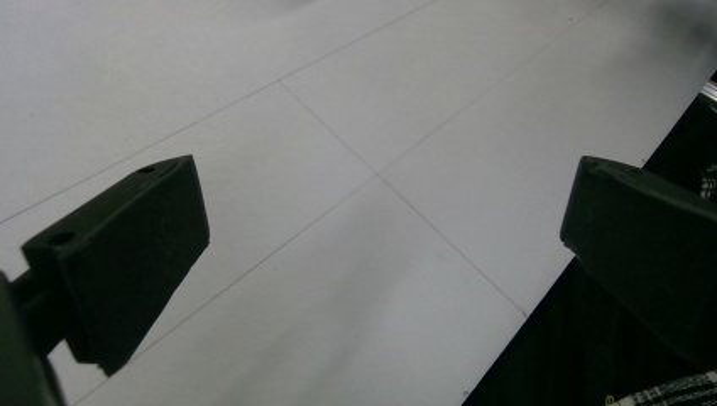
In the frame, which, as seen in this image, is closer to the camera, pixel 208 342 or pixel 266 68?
pixel 208 342

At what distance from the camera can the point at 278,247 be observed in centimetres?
18.2

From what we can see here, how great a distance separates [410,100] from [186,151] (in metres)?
0.14

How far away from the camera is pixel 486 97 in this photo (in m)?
0.25

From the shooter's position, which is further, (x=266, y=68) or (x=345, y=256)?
(x=266, y=68)

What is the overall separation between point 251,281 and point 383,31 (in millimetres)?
206

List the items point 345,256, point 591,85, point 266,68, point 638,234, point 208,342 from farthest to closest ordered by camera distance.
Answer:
point 591,85, point 266,68, point 345,256, point 208,342, point 638,234

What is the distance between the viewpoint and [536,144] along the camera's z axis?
23.8 centimetres

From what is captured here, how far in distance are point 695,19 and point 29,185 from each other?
1.738 ft

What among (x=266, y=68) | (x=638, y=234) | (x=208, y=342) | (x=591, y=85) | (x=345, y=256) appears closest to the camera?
(x=638, y=234)

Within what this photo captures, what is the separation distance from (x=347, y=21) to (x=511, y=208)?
18.1 centimetres

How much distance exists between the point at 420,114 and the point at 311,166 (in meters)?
0.08

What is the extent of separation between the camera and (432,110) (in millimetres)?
240

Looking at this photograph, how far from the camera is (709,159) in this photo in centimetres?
30.1

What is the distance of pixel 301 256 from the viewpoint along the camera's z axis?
0.596ft

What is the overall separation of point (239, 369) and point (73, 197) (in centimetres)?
12.0

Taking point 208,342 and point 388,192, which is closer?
point 208,342

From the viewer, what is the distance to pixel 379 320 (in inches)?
6.74

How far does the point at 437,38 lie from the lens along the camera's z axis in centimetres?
27.8

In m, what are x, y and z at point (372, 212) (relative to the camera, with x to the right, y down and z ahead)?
(0.009, 0.005, 0.199)

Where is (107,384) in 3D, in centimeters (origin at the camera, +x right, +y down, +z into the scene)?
(-9.9, 7.3, 14.5)

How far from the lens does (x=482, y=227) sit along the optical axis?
0.666 feet

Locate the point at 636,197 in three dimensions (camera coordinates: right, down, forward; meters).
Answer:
(0.054, -0.001, 0.070)
